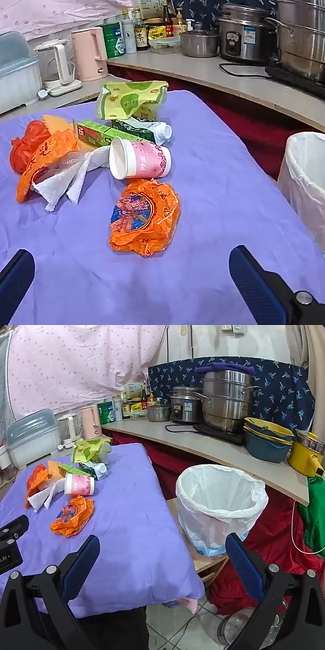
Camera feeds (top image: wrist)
(1) Which is nearest the camera out of the green box located at [106, 131] and the pink paper cup located at [141, 159]?
Solution: the pink paper cup
(2) Order the purple-covered table located at [90, 296] and the orange wrapper located at [145, 216] by distance to the camera: which is closest?
Solution: the purple-covered table
(3) Not the pixel distance, the real one: how far is the carton located at [148, 129] from the green box located at [106, 131] (cm)?
Solution: 8.3 cm
